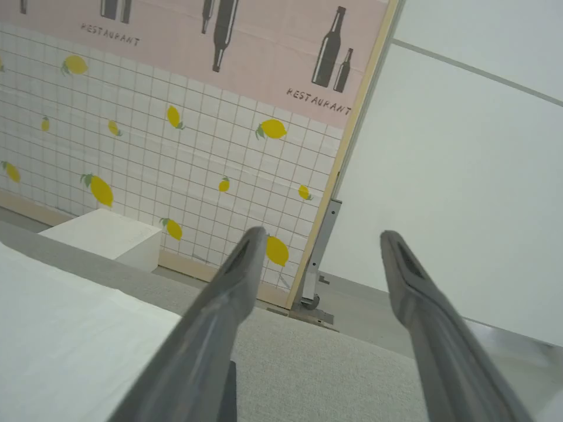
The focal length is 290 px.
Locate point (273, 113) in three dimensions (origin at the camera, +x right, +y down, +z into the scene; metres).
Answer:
(-0.020, -0.259, 0.774)

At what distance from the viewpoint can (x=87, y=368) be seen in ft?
0.888

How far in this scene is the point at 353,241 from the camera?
41.23 inches

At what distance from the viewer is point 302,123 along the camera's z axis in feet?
2.511

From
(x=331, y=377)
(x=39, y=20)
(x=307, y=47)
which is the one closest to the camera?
(x=331, y=377)

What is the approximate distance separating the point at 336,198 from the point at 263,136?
13.91 inches

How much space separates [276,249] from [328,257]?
0.276 metres

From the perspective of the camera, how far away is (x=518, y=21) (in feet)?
2.366

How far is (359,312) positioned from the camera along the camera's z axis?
1.042 meters

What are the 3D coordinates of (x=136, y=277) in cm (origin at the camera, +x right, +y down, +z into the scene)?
(-20.8, 9.6, 43.7)

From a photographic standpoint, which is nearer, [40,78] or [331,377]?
[331,377]

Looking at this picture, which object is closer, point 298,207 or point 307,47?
point 307,47

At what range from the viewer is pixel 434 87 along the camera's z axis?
2.712ft

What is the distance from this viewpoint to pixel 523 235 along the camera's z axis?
0.904m

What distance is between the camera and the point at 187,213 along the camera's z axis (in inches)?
36.60

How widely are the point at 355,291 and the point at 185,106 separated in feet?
2.886

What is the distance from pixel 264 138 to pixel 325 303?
0.624 meters

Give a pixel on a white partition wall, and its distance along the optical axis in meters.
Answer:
(493, 205), 0.896 meters
